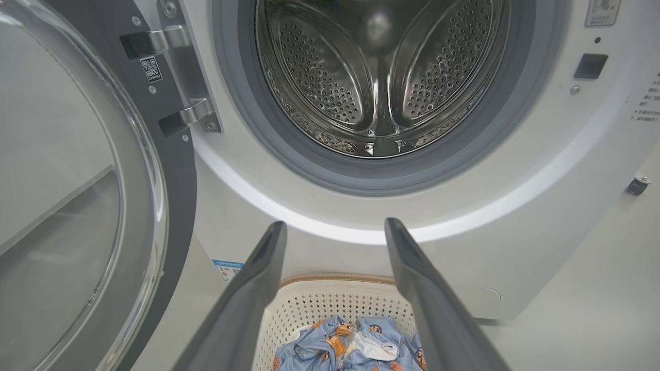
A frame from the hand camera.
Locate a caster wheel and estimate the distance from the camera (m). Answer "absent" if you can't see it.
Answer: absent
does the camera sit more than 0.66 meters from pixel (x=538, y=248)
Answer yes or no.
Answer: No.
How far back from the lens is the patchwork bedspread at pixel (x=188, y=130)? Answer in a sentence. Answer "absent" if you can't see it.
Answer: absent
